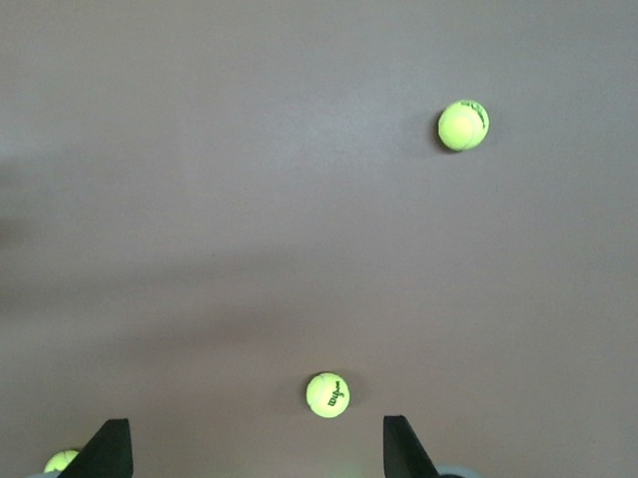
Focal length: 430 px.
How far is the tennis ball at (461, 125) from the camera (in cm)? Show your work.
Real size ≈ 6.5 cm
Endpoints: (439, 125), (489, 125)
Apparent size = 489 - 439 = 50 px
Depth = focal length * real size / apparent size = 430 * 6.5 / 50 = 55.9 cm
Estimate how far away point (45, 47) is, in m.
0.620
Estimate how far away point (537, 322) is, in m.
0.696
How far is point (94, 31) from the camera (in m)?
0.615
